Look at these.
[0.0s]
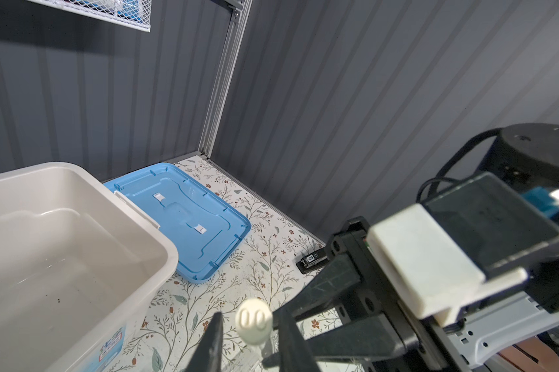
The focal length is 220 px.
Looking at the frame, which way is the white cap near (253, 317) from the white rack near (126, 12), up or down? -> down
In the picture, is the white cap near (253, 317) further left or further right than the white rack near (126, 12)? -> right
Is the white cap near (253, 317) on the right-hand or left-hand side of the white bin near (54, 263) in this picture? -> right
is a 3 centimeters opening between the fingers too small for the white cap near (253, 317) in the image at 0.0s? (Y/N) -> N
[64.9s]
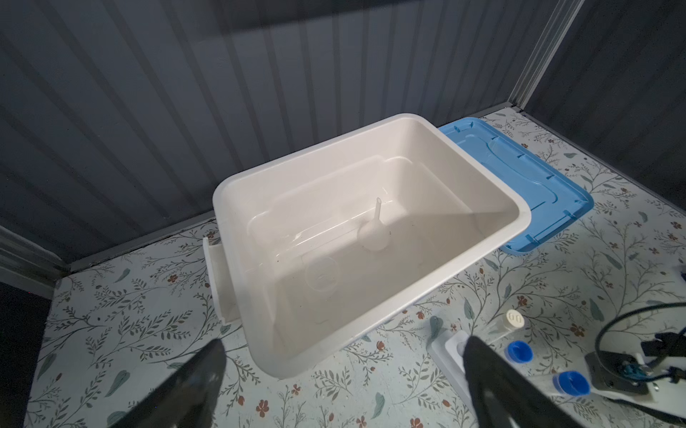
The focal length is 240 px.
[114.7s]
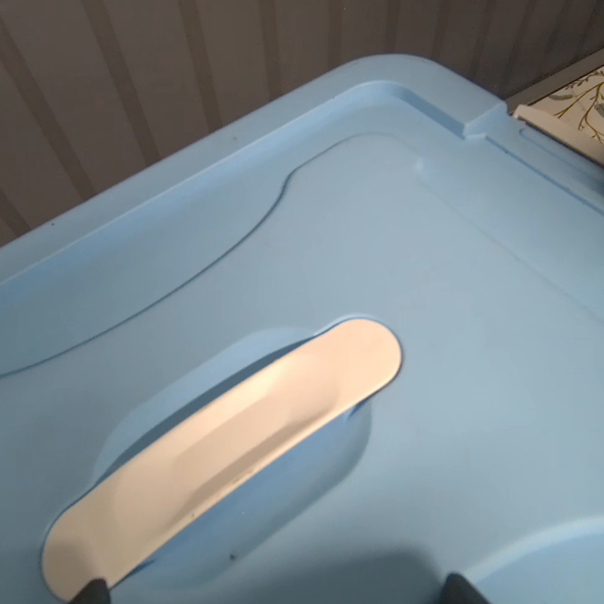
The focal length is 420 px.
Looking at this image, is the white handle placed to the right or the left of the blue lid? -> left
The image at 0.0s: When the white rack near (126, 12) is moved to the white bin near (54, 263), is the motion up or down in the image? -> down
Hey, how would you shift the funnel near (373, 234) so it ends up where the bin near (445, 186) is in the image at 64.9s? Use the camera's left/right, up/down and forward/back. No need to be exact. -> right: 10 centimeters; up: 8 centimeters; back: 9 centimeters
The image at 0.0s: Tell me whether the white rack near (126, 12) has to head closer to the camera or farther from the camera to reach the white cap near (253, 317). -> closer
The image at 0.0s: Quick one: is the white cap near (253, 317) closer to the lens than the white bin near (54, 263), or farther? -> closer
